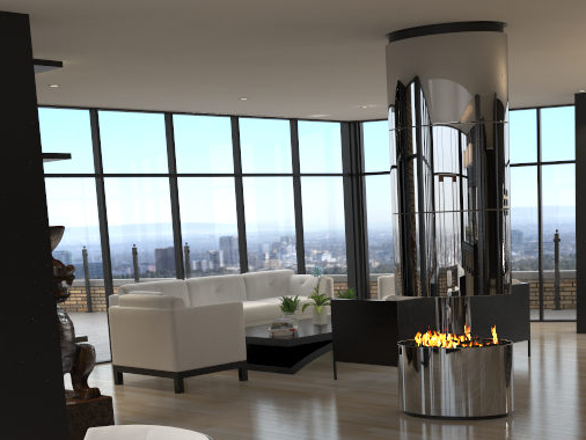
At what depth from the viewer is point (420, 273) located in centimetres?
727

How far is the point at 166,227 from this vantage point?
12076mm

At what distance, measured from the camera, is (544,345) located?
429 inches

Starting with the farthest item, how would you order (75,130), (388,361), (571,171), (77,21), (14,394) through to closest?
(571,171)
(75,130)
(388,361)
(77,21)
(14,394)

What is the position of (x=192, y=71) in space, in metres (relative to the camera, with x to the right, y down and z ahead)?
(-0.83, -1.22, 9.00)

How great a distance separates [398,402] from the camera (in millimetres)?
8009

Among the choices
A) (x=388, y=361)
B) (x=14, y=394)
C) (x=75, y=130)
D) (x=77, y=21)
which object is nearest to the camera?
(x=14, y=394)

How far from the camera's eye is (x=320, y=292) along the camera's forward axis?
40.9 feet

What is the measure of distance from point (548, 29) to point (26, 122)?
3.68 metres

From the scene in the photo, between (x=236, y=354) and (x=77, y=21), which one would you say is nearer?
(x=77, y=21)

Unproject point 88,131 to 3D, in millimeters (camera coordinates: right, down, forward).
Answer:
(-2172, -913, 11440)

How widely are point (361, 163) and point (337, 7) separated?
773 cm

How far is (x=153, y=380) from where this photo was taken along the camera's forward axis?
988 cm

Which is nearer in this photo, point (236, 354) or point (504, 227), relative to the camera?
point (504, 227)

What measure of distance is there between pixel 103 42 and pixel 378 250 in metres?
7.33

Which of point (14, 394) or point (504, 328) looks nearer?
point (14, 394)

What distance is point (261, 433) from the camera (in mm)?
7103

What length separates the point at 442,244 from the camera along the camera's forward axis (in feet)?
23.5

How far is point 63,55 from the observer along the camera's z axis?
313 inches

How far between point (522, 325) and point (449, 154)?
136 inches

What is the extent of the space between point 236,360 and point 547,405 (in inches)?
123

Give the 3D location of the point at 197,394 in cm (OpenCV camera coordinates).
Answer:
(-84, 152, 893)

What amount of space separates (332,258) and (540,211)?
111 inches
